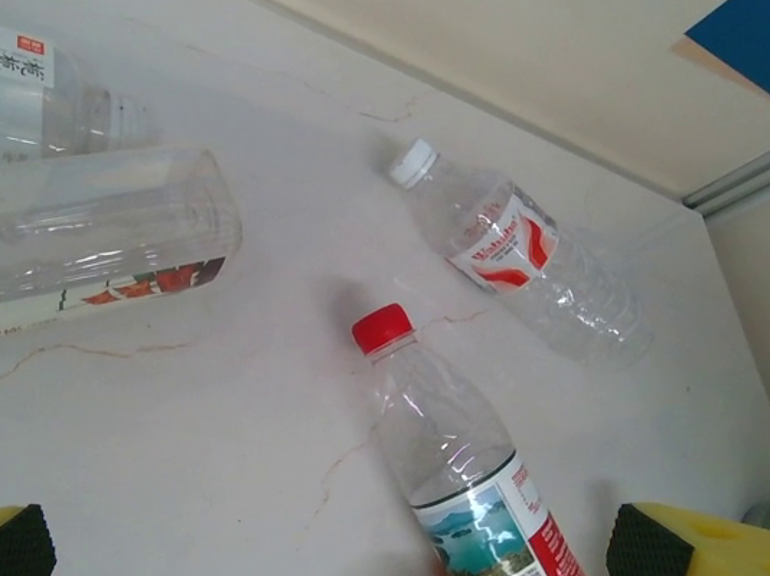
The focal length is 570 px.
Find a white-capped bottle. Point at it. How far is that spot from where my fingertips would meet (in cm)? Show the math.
Where the fingertips would meet: pixel (326, 533), depth ~ 9.4 cm
White-capped bottle: pixel (478, 219), depth ~ 37.5 cm
Forward = object depth - fingertip depth = 37.5 - 9.4 = 28.1 cm
Right of the fingertips ~ 10.5 cm
Down from the fingertips ~ -10.4 cm
Total distance = sqrt(forward**2 + right**2 + down**2) = sqrt(28.1**2 + 10.5**2 + (-10.4)**2) = 31.7 cm
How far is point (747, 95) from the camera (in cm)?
56.8
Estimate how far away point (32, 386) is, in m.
0.247
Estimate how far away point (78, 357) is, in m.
0.261
